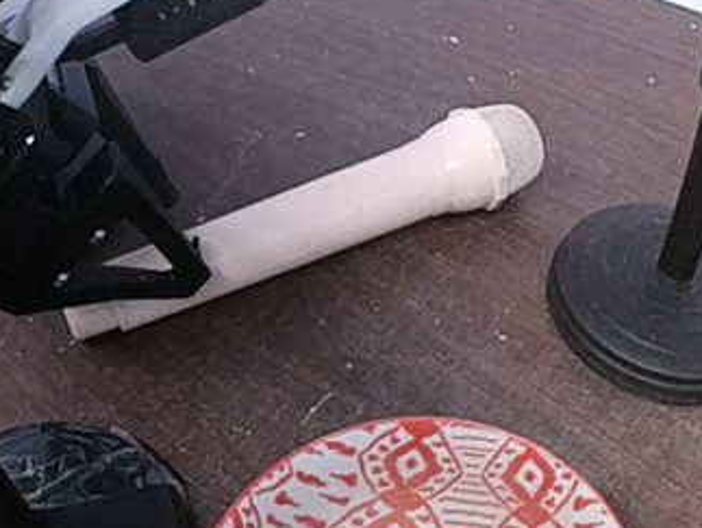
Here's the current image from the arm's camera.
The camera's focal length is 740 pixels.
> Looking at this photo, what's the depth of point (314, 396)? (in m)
Approximately 0.285 m.
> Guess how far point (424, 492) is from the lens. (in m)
Roughly 0.218 m.
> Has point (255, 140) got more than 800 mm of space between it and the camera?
No.
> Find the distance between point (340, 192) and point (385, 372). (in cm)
It comes to 8.3 cm.
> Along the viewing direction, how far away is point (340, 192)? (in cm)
I'd say 32.5 cm.
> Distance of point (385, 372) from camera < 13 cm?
No.
